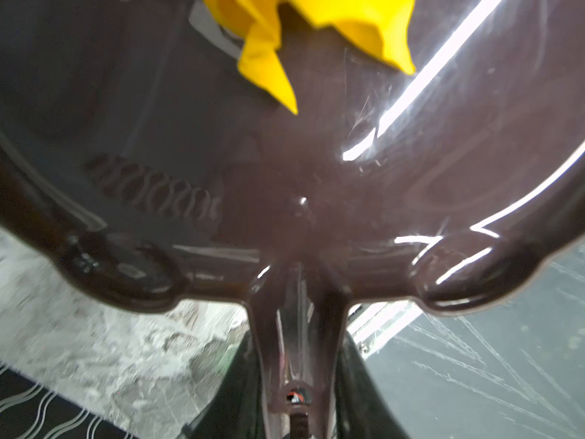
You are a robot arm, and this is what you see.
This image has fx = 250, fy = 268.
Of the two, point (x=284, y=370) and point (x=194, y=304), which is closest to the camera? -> point (x=284, y=370)
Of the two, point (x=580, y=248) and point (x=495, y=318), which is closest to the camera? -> point (x=580, y=248)
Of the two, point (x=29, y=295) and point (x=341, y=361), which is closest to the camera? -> point (x=341, y=361)
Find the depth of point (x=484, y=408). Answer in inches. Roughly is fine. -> about 11 in
